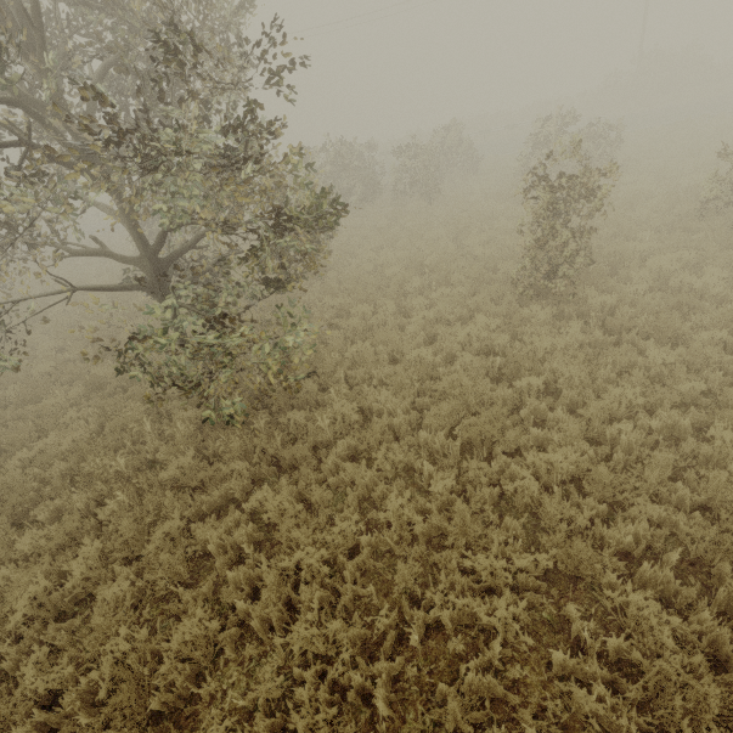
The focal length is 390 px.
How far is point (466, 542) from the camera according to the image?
4.93 m

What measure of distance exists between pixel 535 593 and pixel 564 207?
23.2ft

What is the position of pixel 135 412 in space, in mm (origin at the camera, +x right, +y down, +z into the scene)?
(-4687, 934, 7954)

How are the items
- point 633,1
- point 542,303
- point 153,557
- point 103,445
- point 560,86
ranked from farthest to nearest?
point 633,1
point 560,86
point 542,303
point 103,445
point 153,557

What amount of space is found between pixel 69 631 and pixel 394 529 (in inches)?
172

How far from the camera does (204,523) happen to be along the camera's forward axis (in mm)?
5692

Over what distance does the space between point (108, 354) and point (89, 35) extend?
7342 millimetres

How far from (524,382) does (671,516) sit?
8.73ft

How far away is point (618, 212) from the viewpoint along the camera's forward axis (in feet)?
36.3

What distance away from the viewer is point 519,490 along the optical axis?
5.06m

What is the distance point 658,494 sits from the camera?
4.91 meters

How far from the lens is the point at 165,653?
4144 mm

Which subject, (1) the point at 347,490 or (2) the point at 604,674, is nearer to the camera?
(2) the point at 604,674

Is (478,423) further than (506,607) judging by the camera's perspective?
Yes

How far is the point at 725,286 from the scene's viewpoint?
7551 mm

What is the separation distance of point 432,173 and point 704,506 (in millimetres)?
17217

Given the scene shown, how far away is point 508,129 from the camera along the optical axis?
32.1 metres

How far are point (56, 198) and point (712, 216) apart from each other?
47.4 ft

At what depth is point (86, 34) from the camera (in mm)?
7733

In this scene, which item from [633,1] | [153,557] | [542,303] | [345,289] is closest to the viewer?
[153,557]

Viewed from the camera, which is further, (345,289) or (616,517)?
(345,289)

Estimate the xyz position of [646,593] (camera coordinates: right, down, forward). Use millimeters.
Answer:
(2754, 2236, 3804)

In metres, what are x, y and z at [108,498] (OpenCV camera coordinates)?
(-4.35, 2.23, 6.62)
